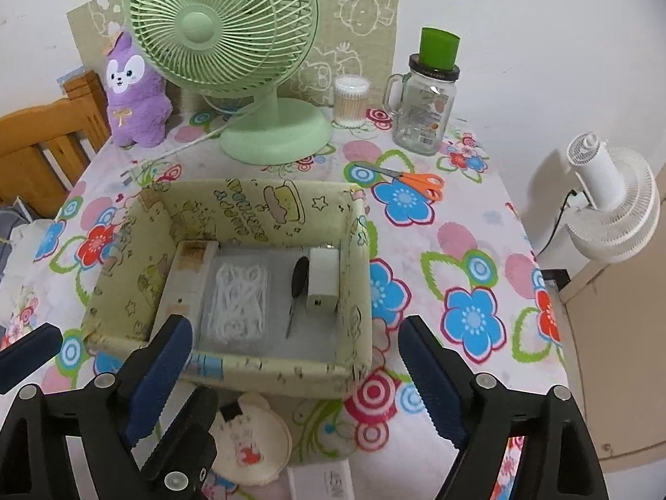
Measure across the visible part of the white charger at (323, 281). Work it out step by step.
Actual size ≈ 5.5 cm
Edges: (322, 310), (325, 247)
Size in the image = √((325 - 322)² + (310 - 247)²) = 63 px
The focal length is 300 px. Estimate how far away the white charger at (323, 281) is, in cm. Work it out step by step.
Depth = focal length · actual size / size in the image = 300 · 5.5 / 63 = 26.2 cm
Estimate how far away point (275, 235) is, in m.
0.285
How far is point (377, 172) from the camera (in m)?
0.389
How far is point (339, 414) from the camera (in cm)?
21.7
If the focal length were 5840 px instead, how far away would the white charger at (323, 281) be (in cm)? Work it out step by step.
Depth = focal length · actual size / size in the image = 5840 · 5.5 / 63 = 509.8 cm
